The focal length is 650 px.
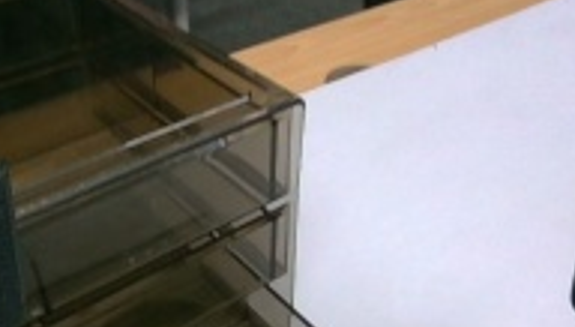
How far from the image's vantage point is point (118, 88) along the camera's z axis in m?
0.251

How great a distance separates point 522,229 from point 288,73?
20.4 centimetres

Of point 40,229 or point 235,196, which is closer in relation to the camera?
point 40,229

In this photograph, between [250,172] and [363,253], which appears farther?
[363,253]

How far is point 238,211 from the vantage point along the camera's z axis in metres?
0.188

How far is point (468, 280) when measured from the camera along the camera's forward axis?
0.272 metres

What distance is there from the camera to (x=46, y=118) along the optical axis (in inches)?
10.29

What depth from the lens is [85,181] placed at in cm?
14.6

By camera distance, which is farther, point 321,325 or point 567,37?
point 567,37

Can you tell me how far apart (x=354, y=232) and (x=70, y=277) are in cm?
16.3

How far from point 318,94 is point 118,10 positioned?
0.587 ft

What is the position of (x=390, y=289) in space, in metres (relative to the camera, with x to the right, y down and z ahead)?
(0.042, 0.052, 0.267)

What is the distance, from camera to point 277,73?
0.448m

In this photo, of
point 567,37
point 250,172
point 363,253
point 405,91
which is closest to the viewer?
point 250,172

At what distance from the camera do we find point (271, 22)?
78.63 inches

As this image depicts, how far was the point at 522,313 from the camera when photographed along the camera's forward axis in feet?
0.847

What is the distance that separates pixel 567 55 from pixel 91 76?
320mm

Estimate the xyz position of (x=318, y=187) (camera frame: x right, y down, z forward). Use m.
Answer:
(0.015, 0.012, 0.323)

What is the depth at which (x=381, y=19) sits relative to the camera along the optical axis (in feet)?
1.725

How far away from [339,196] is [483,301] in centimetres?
8.6

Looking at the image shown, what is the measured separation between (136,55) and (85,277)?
10.1 cm

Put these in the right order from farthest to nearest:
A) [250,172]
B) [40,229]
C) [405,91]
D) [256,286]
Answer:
[405,91] → [256,286] → [250,172] → [40,229]

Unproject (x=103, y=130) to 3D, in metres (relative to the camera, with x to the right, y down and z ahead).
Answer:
(-0.078, -0.014, 0.272)
